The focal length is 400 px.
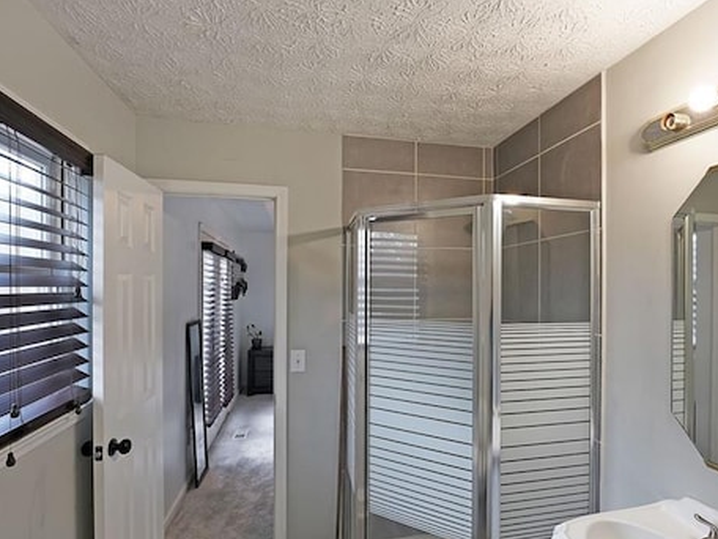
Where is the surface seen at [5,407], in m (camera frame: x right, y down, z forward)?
(-1.00, 0.40, 1.24)

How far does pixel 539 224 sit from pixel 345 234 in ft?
3.71

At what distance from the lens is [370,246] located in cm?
193

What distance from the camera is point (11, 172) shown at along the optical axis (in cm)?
134

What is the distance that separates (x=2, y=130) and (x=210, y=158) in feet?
3.71

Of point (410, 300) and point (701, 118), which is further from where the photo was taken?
point (410, 300)

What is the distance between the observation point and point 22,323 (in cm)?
131

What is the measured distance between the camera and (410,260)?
71.4 inches

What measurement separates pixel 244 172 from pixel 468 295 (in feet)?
4.88

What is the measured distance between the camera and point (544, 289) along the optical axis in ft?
5.53

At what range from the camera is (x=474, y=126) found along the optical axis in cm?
228

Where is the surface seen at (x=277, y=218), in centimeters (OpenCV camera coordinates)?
(-45, -28, 238)

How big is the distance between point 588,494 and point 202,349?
3.19 metres

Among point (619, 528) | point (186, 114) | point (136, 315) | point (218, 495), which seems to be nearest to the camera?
point (619, 528)

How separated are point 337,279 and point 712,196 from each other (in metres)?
1.77

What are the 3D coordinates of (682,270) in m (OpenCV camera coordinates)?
(1.10, 0.00, 1.25)

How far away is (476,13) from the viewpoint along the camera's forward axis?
1348mm

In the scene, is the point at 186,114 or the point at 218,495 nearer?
the point at 186,114

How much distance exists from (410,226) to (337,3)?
85 centimetres

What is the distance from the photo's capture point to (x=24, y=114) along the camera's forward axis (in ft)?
4.32

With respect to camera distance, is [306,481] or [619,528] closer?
[619,528]

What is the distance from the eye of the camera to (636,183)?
4.76ft

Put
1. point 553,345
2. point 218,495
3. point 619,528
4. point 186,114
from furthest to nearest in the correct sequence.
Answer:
point 218,495 → point 186,114 → point 553,345 → point 619,528
